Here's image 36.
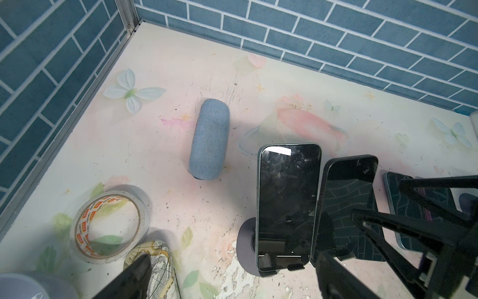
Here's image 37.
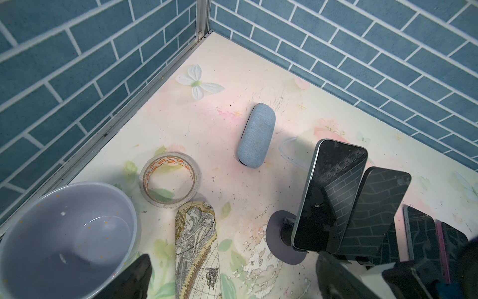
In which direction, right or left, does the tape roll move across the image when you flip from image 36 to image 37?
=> right
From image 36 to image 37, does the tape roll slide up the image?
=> yes
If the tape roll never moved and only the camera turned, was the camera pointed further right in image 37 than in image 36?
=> no
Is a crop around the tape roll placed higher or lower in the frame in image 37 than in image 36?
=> higher
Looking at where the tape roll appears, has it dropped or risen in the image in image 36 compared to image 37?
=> dropped
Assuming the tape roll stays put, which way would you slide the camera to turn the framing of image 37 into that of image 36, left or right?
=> right
